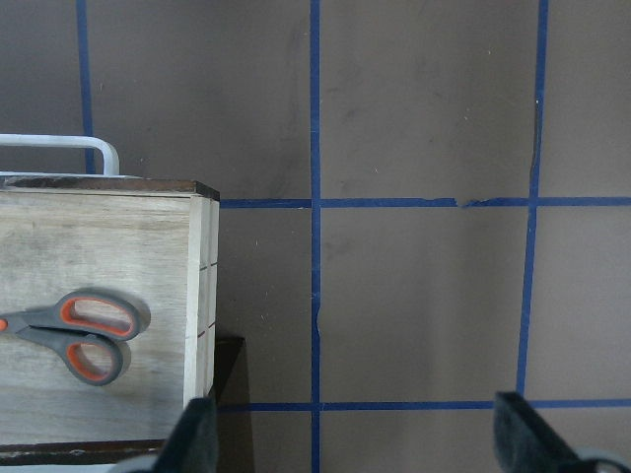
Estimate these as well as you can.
<question>How far ahead of the fingertips, in the direction they point, is the scissors in centimeters? A rough figure will do. Tell me briefly.</question>
<answer>Roughly 22 cm ahead of the tips.</answer>
<question>Left or right: where is the scissors relative to the jaws? Tell me briefly.</question>
<answer>Left for the scissors.</answer>
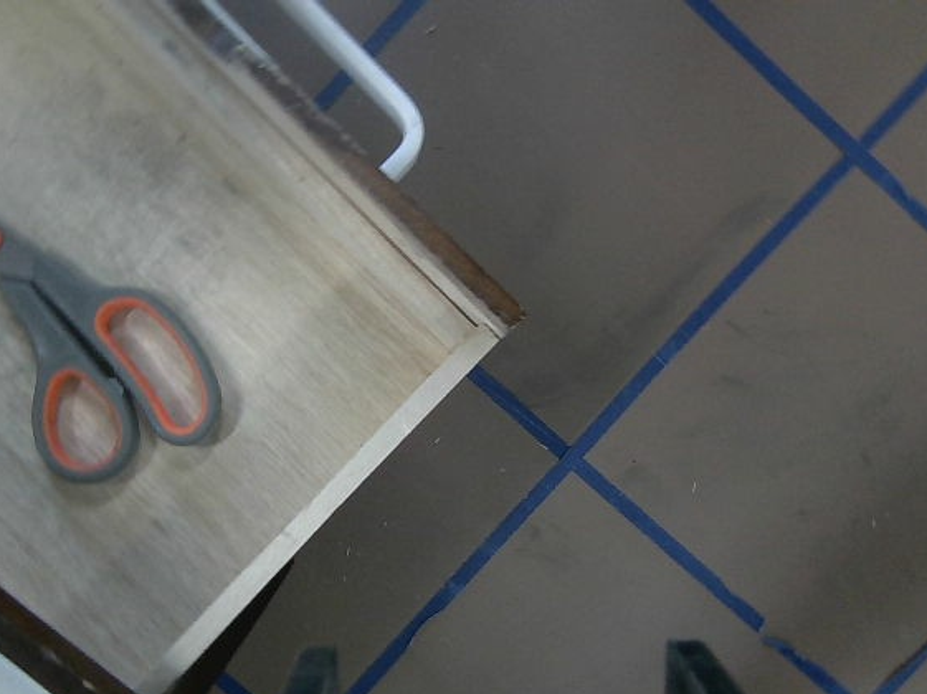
<question>How far ahead of the fingertips, in the direction they point, is the scissors in centimeters? A rough figure will do. Tell me briefly.</question>
<answer>Roughly 16 cm ahead of the tips.</answer>
<question>Left or right: where is the scissors relative to the jaws? Tell me briefly.</question>
<answer>Left for the scissors.</answer>
